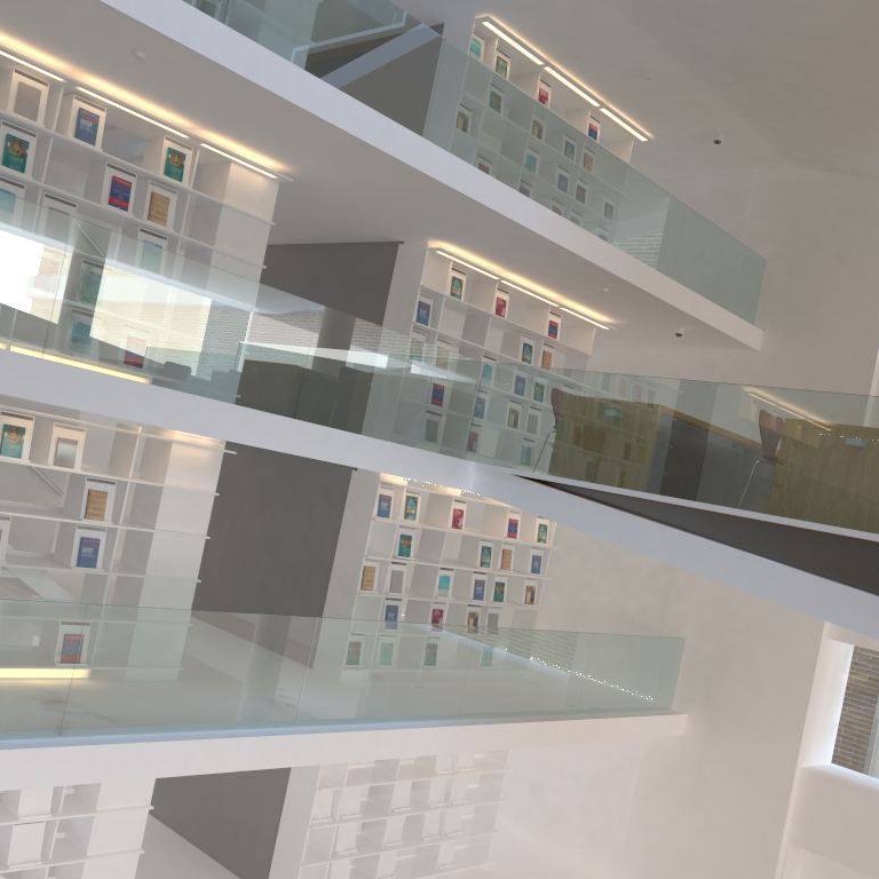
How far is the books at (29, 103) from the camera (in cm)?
622.1
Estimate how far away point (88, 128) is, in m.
6.488
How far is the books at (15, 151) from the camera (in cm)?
621.0
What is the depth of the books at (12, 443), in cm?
643.4
